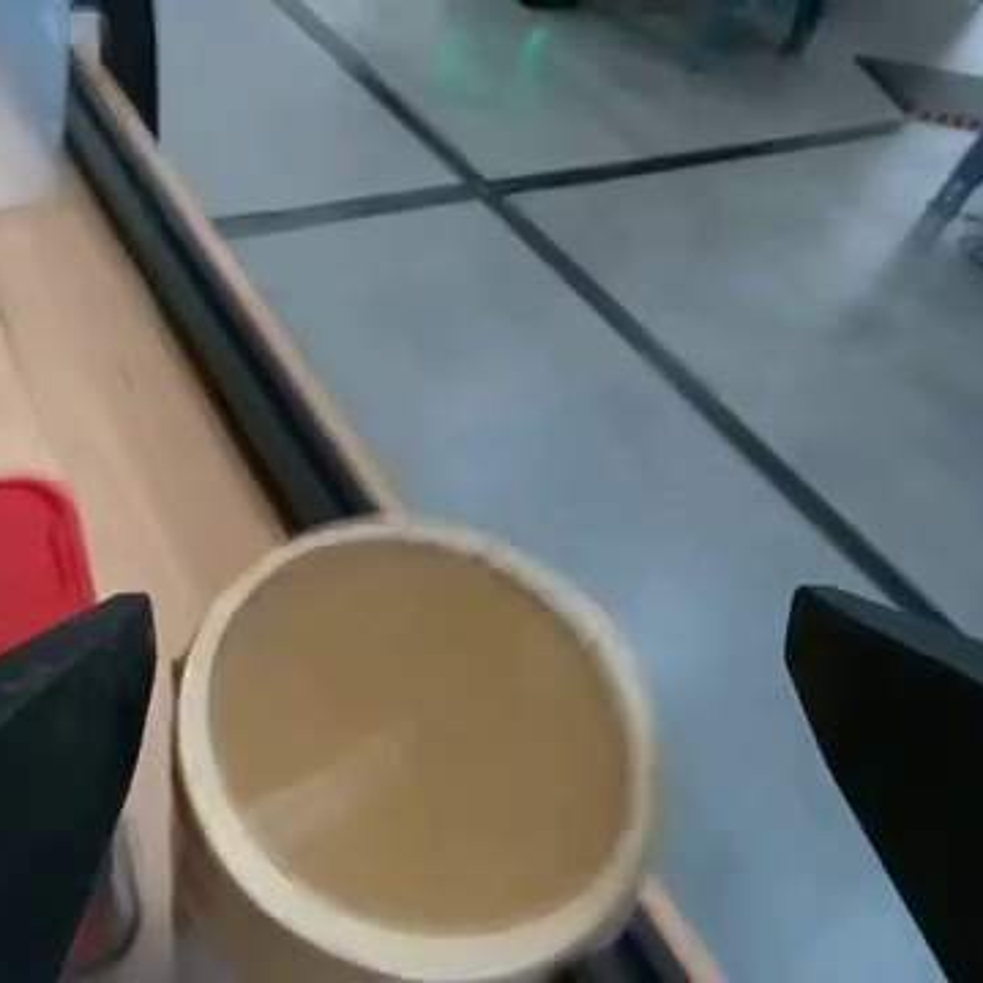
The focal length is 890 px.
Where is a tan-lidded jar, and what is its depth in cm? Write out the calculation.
Pixel: (419, 765)
Edges: (178, 752), (653, 752)
Span in the image = 653 - 178 = 475 px
True span ≈ 5.4 cm
Distance = focal length * true span / span in the image = 890 * 5.4 / 475 = 10.1 cm
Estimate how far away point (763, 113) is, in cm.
279.0
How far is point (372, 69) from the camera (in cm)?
246.7
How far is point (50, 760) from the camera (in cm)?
8.2
